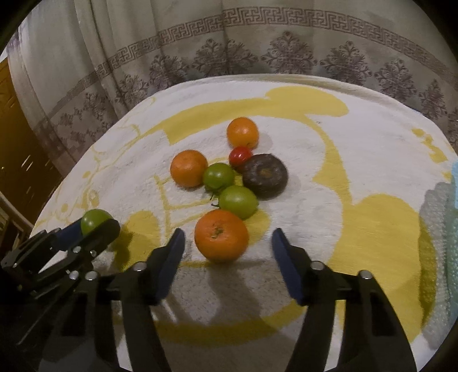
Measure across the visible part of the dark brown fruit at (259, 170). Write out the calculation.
Real size ≈ 4.2 cm
Edge pixels: (246, 159), (283, 191)
Size in pixels = sqrt((283 - 246)^2 + (191 - 159)^2) = 49 px
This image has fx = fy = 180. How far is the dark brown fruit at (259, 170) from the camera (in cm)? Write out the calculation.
Distance from the camera = focal length * real size / size in pixels = 180 * 4.2 / 49 = 15.4 cm
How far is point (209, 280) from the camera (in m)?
0.120
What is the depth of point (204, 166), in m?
0.169
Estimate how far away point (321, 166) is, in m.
0.165
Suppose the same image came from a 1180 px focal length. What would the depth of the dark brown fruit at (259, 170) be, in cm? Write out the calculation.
Distance from the camera = focal length * real size / size in pixels = 1180 * 4.2 / 49 = 101.1 cm
